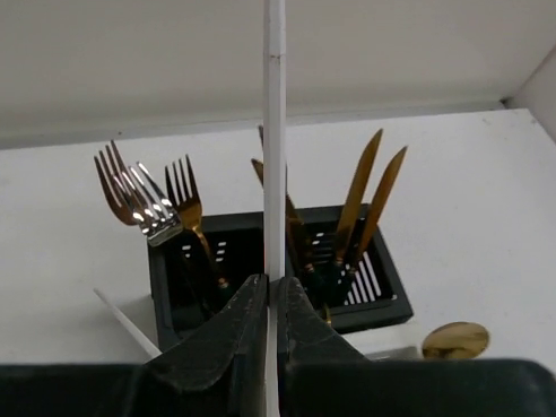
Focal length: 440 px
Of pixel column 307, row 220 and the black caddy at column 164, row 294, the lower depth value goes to the black caddy at column 164, row 294.
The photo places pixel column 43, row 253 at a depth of 43 centimeters.
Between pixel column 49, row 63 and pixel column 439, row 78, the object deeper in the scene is pixel column 439, row 78.
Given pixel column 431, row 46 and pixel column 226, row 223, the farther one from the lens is pixel column 431, row 46.
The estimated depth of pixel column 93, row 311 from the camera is 41 centimeters.
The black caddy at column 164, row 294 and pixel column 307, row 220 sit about 13 centimeters from each other.
